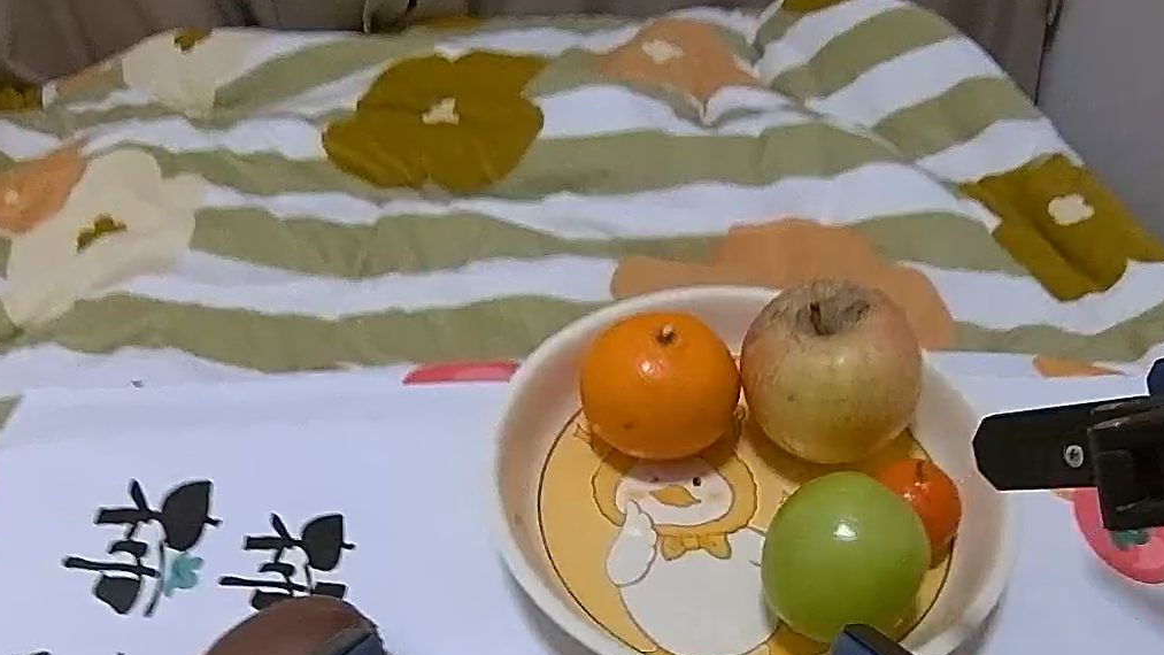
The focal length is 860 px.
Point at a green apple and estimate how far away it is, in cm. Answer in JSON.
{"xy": [845, 549], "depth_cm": 25.8}
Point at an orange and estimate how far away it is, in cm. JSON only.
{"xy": [660, 383], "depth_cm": 31.3}
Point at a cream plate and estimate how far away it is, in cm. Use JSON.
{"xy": [660, 595], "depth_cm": 29.7}
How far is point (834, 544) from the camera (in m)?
0.259
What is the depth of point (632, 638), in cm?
28.5
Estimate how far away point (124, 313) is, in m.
0.707
